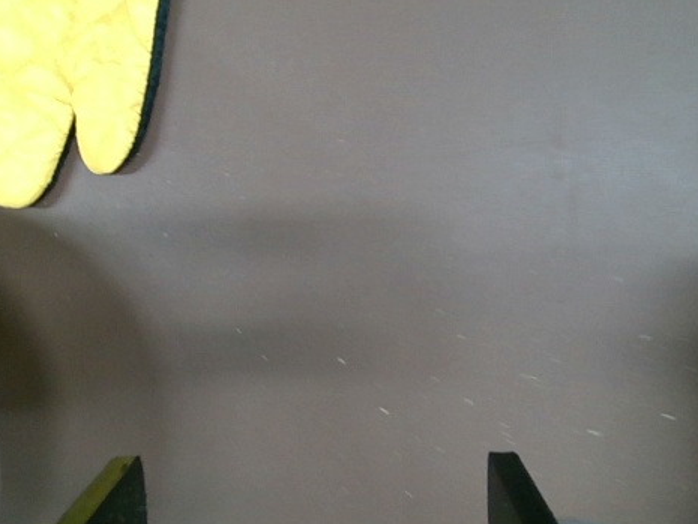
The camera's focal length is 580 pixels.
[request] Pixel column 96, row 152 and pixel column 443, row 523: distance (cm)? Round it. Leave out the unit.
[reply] 35
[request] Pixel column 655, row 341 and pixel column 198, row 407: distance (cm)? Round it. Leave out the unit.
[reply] 31
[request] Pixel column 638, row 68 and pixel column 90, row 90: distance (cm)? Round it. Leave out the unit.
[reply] 36
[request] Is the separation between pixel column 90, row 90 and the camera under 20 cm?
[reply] No
